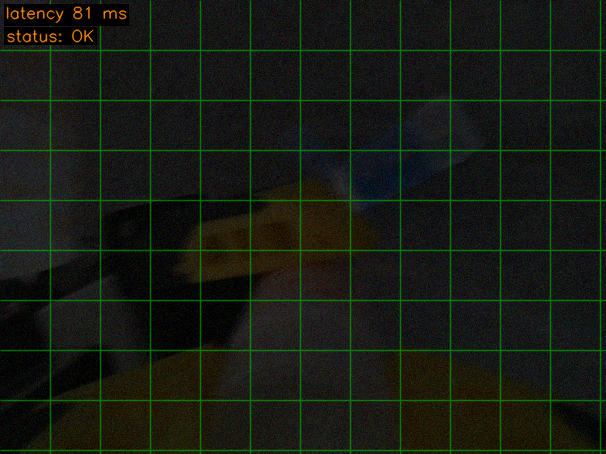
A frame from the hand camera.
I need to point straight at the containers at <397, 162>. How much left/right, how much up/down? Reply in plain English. For a straight-on approach to the containers at <397, 162>, shift the end effector 59 millimeters to the right and 3 millimeters up.
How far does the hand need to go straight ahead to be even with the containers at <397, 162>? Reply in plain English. Along where the gripper points, the separation between its tips and the containers at <397, 162> is 168 millimeters.
